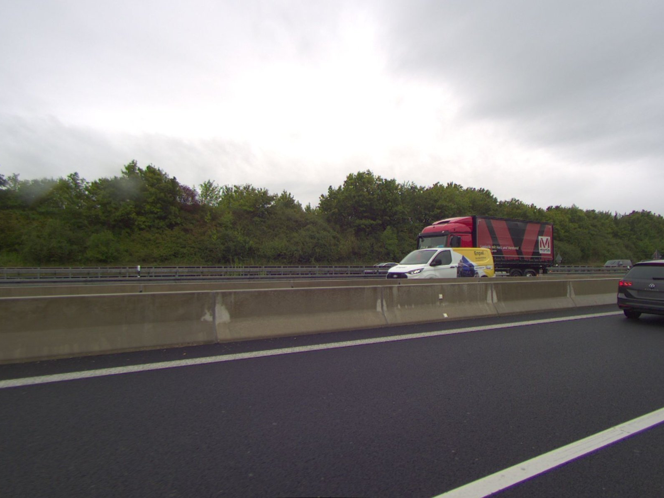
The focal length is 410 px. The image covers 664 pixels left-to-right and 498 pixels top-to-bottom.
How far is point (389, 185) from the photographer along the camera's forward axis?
62.7 meters

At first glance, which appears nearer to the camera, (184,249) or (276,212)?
(184,249)

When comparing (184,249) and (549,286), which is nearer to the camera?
(549,286)

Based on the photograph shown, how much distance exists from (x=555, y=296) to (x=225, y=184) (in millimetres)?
53333

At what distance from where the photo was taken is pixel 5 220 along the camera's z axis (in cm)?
4044

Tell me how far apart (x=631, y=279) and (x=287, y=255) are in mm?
42867

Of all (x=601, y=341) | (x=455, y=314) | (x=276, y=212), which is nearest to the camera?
(x=601, y=341)

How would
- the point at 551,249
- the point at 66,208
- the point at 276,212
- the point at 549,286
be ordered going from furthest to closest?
the point at 276,212 > the point at 66,208 > the point at 551,249 > the point at 549,286

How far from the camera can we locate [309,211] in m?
58.6

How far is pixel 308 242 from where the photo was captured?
167ft

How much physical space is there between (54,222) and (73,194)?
502cm

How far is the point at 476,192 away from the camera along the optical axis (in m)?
73.6

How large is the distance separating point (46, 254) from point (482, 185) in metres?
71.0

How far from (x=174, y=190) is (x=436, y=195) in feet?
126

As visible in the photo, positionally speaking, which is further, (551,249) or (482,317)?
(551,249)

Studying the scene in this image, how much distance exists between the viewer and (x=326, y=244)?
52.8 metres

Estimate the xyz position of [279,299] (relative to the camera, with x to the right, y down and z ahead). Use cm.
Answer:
(-94, 88, 732)

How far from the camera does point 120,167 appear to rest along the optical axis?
157 feet

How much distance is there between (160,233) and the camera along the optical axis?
46.0 m

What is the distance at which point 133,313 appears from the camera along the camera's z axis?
6050mm

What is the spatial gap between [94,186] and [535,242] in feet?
150

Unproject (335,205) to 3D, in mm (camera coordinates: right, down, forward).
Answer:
(426, -6137, 60007)

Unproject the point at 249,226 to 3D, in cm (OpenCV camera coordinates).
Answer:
(-1052, -273, 5185)
